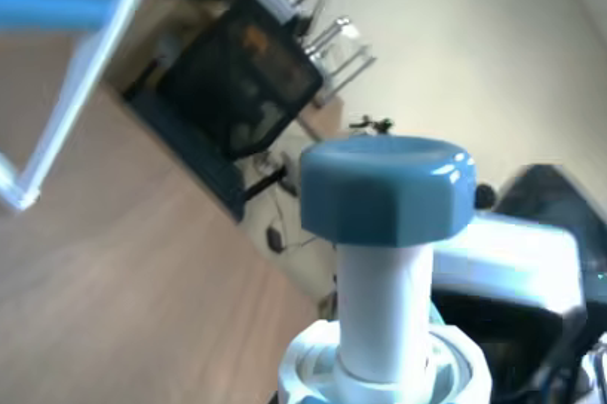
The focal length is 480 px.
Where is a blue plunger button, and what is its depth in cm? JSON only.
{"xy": [388, 186], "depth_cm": 6.3}
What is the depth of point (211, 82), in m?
1.681
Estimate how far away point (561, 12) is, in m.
3.027
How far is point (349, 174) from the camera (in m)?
0.065
